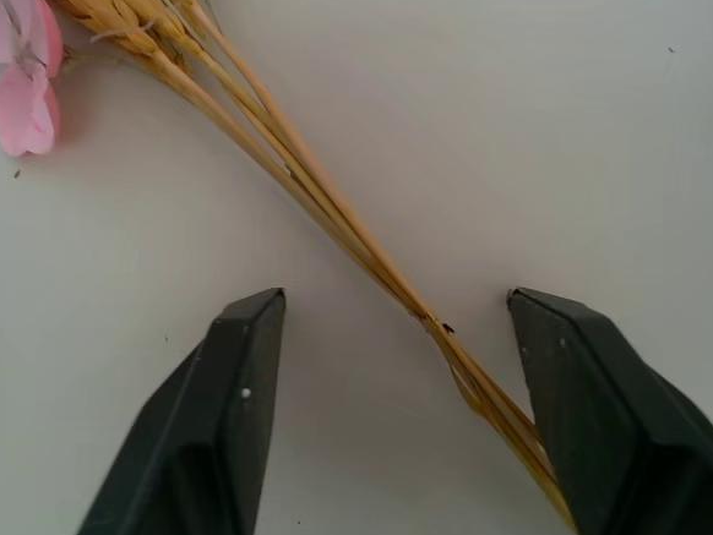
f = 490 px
### How long would a straight line from the point at (272, 393) to the point at (250, 172) be (cm)?
4.9

### How long would a straight line from the point at (442, 479) to the point at (437, 398) be (cm)?
1.6

### How long would a straight line from the point at (468, 203) to the point at (399, 431) be (cm)?
5.2

### From the camera, how far is the point at (437, 398) (cm)?
10.2

### Quick sanity check: the point at (442, 479) more than 20 cm out from the camera? (Y/N)
N.

### If I'm looking through this camera, how far away is the point at (250, 172) (cm)?
10.8

